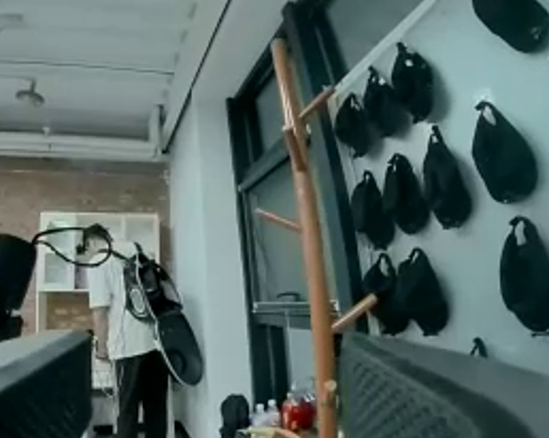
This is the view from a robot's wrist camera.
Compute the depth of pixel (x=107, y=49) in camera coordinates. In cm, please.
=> 190.4 centimetres
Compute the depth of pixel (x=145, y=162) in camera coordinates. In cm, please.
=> 305.9 centimetres
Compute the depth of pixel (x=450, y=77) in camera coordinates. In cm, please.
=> 91.3 centimetres
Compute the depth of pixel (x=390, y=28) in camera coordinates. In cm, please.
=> 116.0 centimetres
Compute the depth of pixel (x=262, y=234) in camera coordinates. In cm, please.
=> 199.3 centimetres
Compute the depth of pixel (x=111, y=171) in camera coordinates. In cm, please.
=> 286.7 centimetres
